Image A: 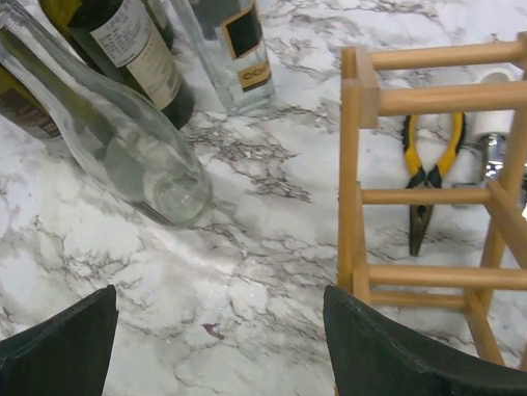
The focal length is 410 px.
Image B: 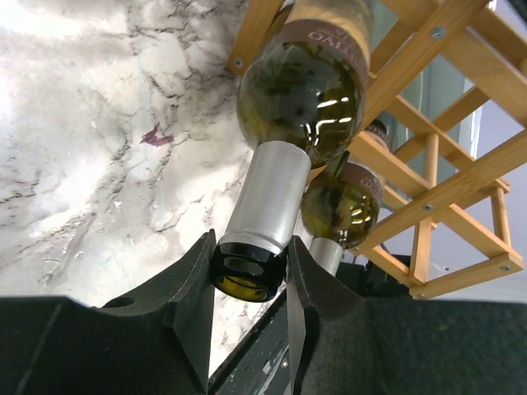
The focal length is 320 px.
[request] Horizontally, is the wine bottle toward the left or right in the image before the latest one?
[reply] left
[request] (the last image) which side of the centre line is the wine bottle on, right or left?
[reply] right
